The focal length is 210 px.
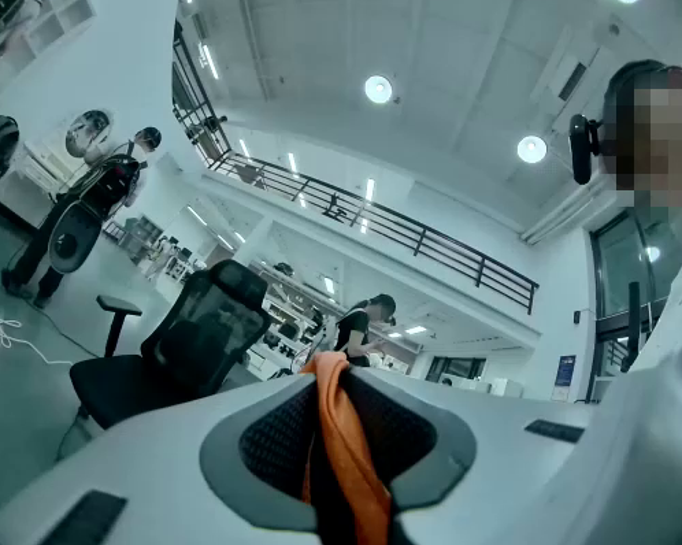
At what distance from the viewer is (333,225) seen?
3.380 metres

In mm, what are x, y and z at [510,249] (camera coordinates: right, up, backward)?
(3510, 428, -3604)

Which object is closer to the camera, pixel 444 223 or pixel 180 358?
pixel 180 358

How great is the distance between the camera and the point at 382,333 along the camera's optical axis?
18.893 feet

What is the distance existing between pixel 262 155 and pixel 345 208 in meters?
4.559

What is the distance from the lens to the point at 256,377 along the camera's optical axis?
8.909 feet

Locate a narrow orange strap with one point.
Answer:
(354, 471)

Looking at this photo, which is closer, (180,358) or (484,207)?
(180,358)

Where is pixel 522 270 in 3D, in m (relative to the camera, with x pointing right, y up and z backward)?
(3.648, -0.003, -3.410)

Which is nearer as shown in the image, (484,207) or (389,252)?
(389,252)

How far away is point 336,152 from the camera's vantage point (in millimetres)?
4912

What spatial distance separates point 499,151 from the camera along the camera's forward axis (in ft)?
11.106

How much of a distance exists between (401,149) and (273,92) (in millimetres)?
4020

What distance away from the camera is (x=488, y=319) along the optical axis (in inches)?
117.04

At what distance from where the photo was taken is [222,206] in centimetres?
483.1

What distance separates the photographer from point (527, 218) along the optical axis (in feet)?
12.168

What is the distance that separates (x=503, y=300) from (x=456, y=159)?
3296 mm

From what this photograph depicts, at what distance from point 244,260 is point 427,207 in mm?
3728
